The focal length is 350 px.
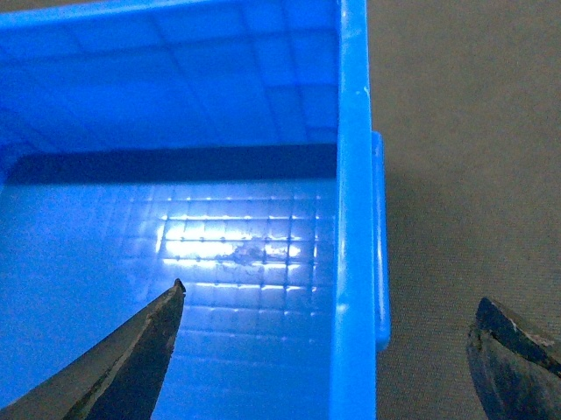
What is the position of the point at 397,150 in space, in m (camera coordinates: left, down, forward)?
(-0.112, -0.068, 0.354)

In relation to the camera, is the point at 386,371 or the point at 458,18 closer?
the point at 386,371

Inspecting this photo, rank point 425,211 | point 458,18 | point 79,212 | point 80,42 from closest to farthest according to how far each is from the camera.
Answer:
point 80,42
point 425,211
point 79,212
point 458,18

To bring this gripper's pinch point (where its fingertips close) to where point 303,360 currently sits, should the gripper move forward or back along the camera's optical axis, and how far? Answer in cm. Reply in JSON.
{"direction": "forward", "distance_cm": 16.7}

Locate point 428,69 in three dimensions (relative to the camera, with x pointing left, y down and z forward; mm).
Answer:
(-162, -169, 399)

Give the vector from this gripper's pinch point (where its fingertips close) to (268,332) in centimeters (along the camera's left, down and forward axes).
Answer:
(2.4, 7.0, 18.0)

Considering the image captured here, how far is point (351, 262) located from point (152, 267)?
0.820 feet

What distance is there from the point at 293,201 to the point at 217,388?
17.0 cm

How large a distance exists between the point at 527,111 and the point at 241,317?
0.343 meters

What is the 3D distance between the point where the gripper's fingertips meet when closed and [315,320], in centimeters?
18.9

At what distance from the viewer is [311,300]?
28.8 centimetres

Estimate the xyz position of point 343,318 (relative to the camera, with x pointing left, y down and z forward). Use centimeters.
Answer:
(-1.9, 3.4, 11.7)

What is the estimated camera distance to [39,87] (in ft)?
1.007

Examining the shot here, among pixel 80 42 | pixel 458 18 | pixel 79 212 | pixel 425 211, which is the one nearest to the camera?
pixel 80 42

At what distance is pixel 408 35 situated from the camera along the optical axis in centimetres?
43.1

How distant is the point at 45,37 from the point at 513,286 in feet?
1.329

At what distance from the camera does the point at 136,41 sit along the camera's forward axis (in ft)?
0.829

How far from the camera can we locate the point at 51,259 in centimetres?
35.2

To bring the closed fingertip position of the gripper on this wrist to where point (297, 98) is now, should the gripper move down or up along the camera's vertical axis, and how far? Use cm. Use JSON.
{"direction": "up", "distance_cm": 12.1}

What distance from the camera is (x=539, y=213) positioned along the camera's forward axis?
0.985 ft

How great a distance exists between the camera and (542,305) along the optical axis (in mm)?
267

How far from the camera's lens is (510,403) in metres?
0.083

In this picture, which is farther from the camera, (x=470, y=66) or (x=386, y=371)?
(x=470, y=66)

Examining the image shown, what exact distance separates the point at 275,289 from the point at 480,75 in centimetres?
32.2

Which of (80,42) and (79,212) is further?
(79,212)

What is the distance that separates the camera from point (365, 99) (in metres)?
0.166

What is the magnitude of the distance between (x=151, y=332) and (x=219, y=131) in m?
0.288
